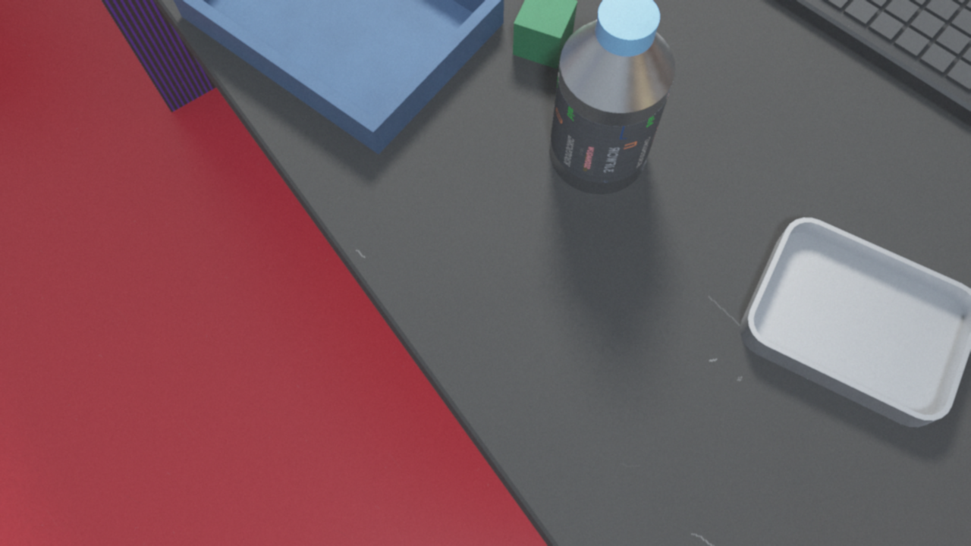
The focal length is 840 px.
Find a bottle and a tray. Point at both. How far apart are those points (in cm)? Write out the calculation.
Bottle: at (610, 97), depth ≈ 42.9 cm
Tray: at (861, 322), depth ≈ 47.9 cm
Gap in the image plane ≈ 19.2 cm
Depth gap = 47.9 - 42.9 = 5.0 cm
Distance = √(gap in the image plane² + depth gap²) = √(19.2² + 5.0²) = 19.8 cm
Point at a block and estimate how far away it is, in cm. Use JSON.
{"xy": [543, 29], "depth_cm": 52.5}
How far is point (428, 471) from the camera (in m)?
1.332
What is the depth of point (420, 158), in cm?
52.6
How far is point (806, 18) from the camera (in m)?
0.563
